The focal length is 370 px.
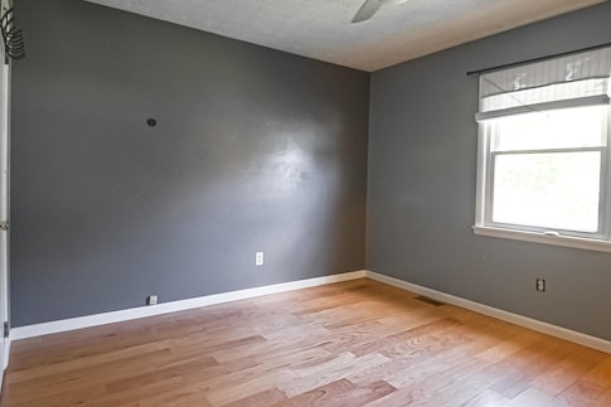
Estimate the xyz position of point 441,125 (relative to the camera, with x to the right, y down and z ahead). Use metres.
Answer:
(1.32, -0.77, 3.64)

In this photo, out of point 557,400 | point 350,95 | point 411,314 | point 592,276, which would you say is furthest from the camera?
point 350,95

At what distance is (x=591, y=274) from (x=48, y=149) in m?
3.98

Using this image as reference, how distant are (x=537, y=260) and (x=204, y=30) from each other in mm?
3345

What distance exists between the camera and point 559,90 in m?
2.85

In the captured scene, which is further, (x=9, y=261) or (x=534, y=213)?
(x=534, y=213)

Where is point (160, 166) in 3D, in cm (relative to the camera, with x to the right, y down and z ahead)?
(-121, -31, 295)

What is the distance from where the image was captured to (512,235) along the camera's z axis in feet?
10.4

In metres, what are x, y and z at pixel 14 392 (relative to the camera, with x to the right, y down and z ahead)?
(-1.54, 0.99, 1.88)

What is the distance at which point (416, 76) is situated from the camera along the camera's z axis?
385 cm

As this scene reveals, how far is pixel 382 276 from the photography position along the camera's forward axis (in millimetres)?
4280

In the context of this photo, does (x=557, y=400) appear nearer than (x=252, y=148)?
Yes

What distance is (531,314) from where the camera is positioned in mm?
3083

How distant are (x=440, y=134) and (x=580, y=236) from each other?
142cm

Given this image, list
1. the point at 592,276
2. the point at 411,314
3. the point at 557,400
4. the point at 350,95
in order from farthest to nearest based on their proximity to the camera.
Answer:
the point at 350,95
the point at 411,314
the point at 592,276
the point at 557,400

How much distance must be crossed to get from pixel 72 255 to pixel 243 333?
1391mm

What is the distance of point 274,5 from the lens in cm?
265

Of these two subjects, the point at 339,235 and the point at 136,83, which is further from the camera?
the point at 339,235

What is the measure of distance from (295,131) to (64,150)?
2.08 metres

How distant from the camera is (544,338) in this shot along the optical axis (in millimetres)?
2915

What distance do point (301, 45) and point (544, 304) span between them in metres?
3.02

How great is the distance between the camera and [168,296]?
3.06 metres

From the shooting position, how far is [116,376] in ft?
6.91
